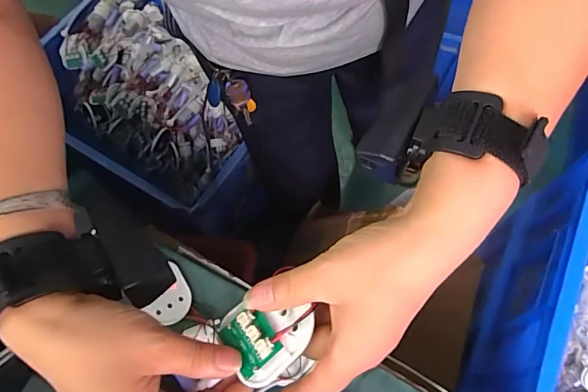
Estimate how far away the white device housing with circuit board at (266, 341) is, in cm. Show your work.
Opposite edges: (218, 334), (313, 334)
Physical size: about 5.6 cm
Size in pixels = 313 - 218 = 95 px
Focal length: about 420 px
Distance from the camera = focal length * physical size / size in pixels = 420 * 5.6 / 95 = 24.8 cm
